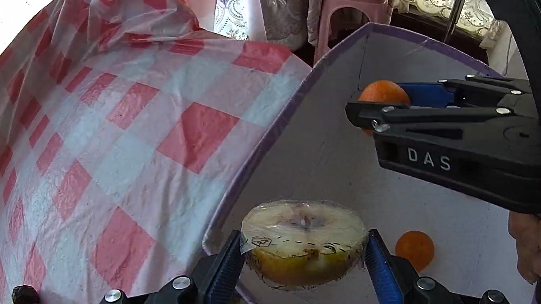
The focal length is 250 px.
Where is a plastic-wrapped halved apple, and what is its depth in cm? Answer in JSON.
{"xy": [294, 243], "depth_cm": 9.5}
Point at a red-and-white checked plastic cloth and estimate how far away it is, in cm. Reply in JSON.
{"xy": [124, 118], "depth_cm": 19.9}
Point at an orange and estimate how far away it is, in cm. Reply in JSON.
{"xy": [414, 247], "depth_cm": 21.3}
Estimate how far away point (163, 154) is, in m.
0.177
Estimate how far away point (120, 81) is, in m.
0.232
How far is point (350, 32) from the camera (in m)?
1.292
